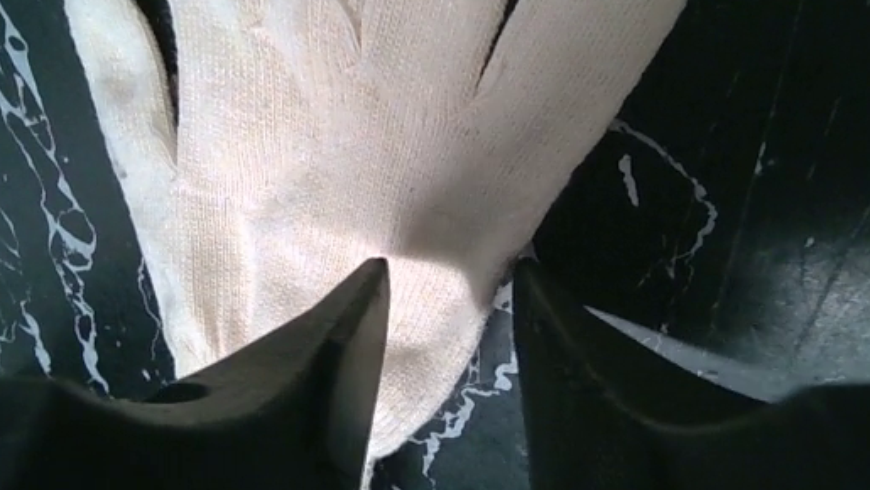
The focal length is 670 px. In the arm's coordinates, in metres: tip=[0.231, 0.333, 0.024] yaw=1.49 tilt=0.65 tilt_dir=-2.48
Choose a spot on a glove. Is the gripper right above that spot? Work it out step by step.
Glove: pixel (362, 120)
Spot straight below the gripper: (452, 274)
Gap right in the image ≈ -0.024 m
Gap up in the image ≈ 0.031 m
Image right, in the arm's axes = (cos(yaw), sin(yaw)) = (cos(1.49), sin(1.49)) = (0.081, 0.997)
Image up, in the arm's axes = (-sin(yaw), cos(yaw)) = (-0.997, 0.081)
Move = gap right · image right + gap up · image up = -0.024 · (0.081, 0.997) + 0.031 · (-0.997, 0.081) = (-0.033, -0.021) m
Goal = tip + move = (0.231, 0.333) + (-0.033, -0.021) = (0.198, 0.312) m
Distance to move = √((-0.033)² + (-0.021)²) = 0.039 m
Lined up (within 0.02 m)? 0.039 ≥ 0.02, so no
